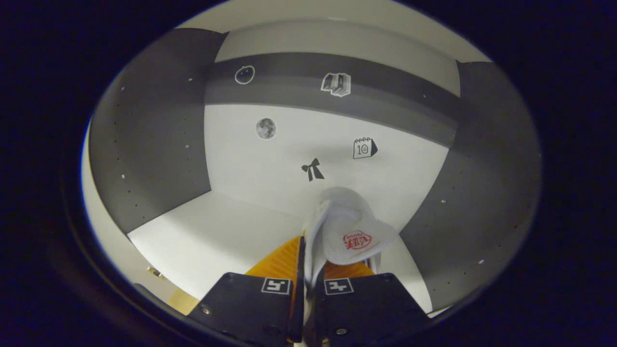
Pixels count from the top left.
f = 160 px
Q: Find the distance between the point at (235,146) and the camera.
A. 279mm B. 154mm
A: A
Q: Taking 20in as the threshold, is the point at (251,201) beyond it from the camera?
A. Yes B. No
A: B
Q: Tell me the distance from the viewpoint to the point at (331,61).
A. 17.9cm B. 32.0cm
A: A
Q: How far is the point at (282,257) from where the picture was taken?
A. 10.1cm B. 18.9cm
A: A
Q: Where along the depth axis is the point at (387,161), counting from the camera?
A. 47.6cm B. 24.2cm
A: B
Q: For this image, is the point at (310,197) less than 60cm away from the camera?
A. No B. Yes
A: B
